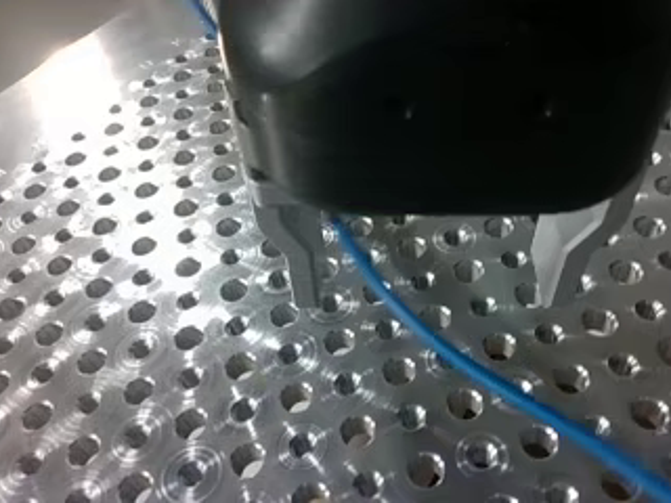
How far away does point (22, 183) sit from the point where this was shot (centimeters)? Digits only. 25.3
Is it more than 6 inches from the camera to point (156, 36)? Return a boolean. true
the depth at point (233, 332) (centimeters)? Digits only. 19.1
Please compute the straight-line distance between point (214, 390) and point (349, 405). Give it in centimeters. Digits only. 3.8
